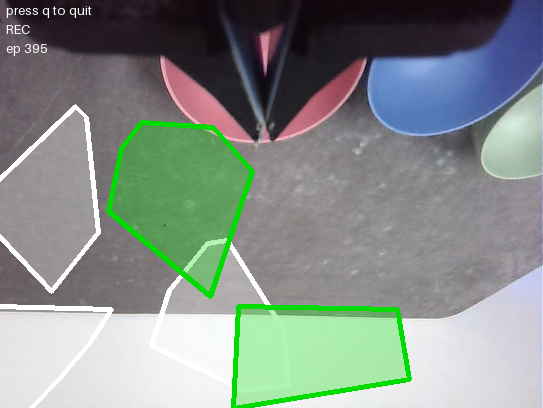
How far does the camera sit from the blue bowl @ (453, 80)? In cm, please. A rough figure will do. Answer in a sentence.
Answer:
The camera sees the blue bowl @ (453, 80) at a depth of 37 cm.
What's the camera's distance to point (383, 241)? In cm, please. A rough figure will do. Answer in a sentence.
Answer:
The distance from the camera to point (383, 241) comes out to 65 cm.
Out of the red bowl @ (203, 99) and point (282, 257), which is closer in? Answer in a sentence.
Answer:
Of the red bowl @ (203, 99) and point (282, 257), the shallower in depth is the red bowl @ (203, 99).
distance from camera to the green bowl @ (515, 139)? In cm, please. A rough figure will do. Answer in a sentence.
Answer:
In this image, the depth of the green bowl @ (515, 139) is roughly 45 cm.
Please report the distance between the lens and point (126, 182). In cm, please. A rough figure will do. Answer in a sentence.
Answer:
From the viewpoint of this photo, point (126, 182) is 45 cm away.
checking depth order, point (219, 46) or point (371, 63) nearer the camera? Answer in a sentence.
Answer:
Depth-wise, of point (219, 46) and point (371, 63), the nearer is point (219, 46).
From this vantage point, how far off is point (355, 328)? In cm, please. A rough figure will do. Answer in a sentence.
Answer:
From the lens, point (355, 328) is about 90 cm away.
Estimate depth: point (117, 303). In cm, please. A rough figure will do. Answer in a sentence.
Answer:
Judging by eye, point (117, 303) is 69 cm from the camera.
